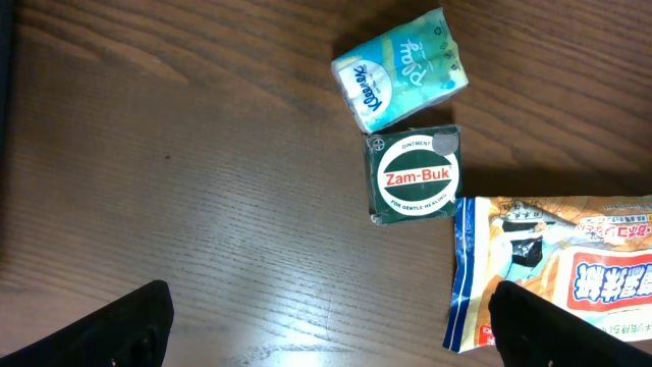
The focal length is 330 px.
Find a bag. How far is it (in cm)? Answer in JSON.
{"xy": [564, 245], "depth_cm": 24.8}
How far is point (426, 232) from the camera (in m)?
0.258
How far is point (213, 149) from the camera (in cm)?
23.9
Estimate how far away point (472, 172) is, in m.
0.250
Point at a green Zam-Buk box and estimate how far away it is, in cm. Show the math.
Pixel: (411, 157)
Opposite edges: (367, 180), (459, 170)
Size in the image = sqrt((459 - 367)^2 + (180 - 170)^2) = 93 px
Physical size ≈ 6.3 cm
Distance = focal length * physical size / size in the image = 330 * 6.3 / 93 = 22.4 cm
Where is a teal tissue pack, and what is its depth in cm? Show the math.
Pixel: (399, 72)
Opposite edges: (345, 99), (457, 46)
Size in the image = sqrt((457 - 345)^2 + (99 - 46)^2) = 124 px
Physical size ≈ 7.6 cm
Distance = focal length * physical size / size in the image = 330 * 7.6 / 124 = 20.2 cm
